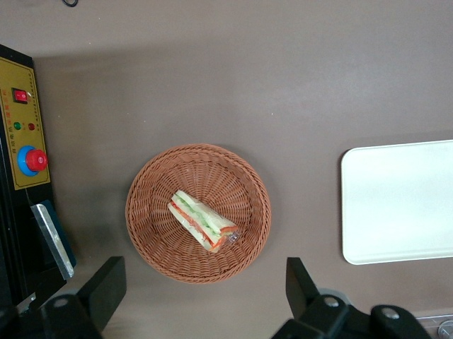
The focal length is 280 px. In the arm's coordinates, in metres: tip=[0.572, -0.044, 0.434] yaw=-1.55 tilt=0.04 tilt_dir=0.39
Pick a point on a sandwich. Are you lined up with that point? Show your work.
Sandwich: at (202, 222)
Going straight down, the gripper lands at: (224, 172)
Error right in the picture: about -0.041 m
Error up in the picture: about -0.082 m
Picture right, in the arm's axes = (cos(yaw), sin(yaw)) = (cos(-1.55), sin(-1.55)) = (0.021, -1.000)
Picture up, in the arm's axes = (-sin(yaw), cos(yaw)) = (1.000, 0.021)
Move = error right * picture right + error up * picture up = -0.041 * (0.021, -1.000) + (-0.082) * (1.000, 0.021) = (-0.083, 0.039) m
Target = tip + move = (0.572, -0.044) + (-0.083, 0.039) = (0.489, -0.005) m
Length of the move = sqrt((-0.083)^2 + 0.039^2) = 0.092 m
Lined up (within 0.02 m)? 0.092 >= 0.02, so no
